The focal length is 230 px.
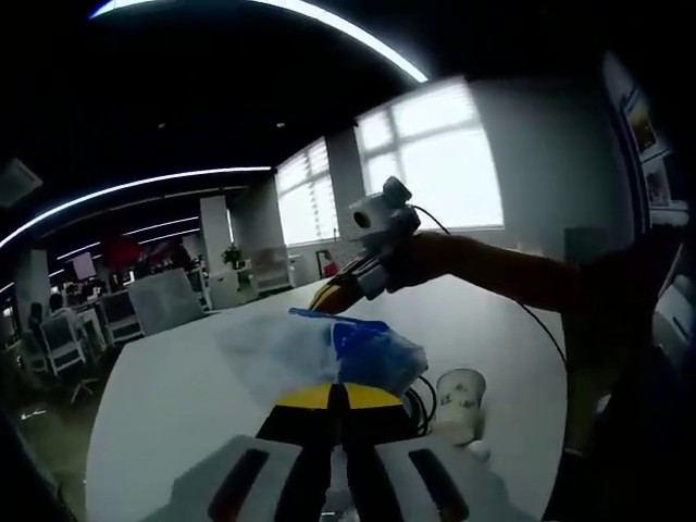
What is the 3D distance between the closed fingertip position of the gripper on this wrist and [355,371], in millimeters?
9

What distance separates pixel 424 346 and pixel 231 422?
40.8cm

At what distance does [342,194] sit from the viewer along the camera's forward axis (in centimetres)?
337.1

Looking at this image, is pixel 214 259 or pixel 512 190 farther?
pixel 214 259

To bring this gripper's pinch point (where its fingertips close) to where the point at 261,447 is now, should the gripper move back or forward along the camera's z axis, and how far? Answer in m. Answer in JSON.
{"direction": "back", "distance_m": 0.071}

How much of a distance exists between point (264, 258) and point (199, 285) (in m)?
0.906

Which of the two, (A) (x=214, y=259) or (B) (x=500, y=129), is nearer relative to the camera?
(B) (x=500, y=129)

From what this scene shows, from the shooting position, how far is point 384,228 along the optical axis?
26.7 centimetres

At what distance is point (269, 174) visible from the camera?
4.823 m

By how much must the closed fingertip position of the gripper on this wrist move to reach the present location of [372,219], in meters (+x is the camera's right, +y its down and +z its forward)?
(0.036, -0.119, 0.148)

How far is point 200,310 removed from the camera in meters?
1.288

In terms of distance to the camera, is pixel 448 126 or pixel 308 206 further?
pixel 308 206

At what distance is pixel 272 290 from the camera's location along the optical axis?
2.757m

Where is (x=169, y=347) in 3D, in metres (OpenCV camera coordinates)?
(-0.605, 0.246, 0.598)

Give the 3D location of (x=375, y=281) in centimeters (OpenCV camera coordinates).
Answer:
(3.5, 0.5, 25.7)

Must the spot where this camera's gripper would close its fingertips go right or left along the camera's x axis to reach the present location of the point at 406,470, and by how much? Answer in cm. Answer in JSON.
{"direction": "right", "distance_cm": 1.9}

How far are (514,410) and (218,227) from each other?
6.104 metres

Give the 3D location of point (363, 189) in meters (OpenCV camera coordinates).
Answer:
(0.268, -1.200, 3.042)

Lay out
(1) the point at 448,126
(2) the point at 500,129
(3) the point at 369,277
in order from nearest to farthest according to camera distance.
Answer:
(3) the point at 369,277
(2) the point at 500,129
(1) the point at 448,126

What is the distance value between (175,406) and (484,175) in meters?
2.694

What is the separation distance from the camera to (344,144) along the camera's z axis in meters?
3.071

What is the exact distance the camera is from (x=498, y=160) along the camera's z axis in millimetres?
1695

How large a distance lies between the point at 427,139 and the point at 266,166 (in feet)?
11.341

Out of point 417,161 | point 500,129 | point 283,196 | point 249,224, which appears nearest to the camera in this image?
point 500,129

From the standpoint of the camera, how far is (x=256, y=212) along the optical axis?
539.6 centimetres

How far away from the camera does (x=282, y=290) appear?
9.234 feet

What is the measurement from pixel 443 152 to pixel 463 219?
0.788 metres
